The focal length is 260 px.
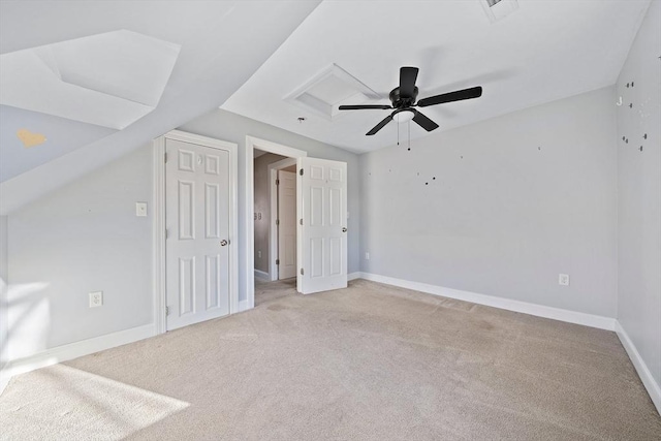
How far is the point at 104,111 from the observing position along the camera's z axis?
104 centimetres

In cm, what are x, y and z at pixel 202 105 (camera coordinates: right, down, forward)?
(-86, -77, 174)

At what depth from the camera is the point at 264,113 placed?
9.86 feet

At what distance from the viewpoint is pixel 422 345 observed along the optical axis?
222 centimetres

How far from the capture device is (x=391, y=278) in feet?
14.1

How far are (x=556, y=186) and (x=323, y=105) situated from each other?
2706mm

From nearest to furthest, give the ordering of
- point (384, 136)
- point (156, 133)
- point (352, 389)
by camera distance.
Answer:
point (352, 389)
point (156, 133)
point (384, 136)

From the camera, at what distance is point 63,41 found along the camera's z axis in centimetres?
67

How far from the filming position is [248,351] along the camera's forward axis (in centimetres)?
210

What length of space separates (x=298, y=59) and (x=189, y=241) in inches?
78.4

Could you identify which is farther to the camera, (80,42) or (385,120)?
(385,120)

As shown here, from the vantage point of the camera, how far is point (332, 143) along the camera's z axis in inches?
164

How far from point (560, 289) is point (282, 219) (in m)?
4.04

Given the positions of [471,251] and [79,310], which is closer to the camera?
[79,310]

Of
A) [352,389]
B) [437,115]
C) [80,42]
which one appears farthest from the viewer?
[437,115]

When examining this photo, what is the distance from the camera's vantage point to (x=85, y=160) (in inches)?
64.1

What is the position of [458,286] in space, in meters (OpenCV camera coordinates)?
(1.74, 0.90, 3.53)

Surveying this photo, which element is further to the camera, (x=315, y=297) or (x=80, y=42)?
(x=315, y=297)

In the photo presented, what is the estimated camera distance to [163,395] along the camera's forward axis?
158 cm

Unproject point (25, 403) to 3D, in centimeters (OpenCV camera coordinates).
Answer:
(-179, 107, 151)

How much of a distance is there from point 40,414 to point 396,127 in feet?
13.2

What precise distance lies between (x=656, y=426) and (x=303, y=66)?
10.2ft

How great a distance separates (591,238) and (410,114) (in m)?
2.22
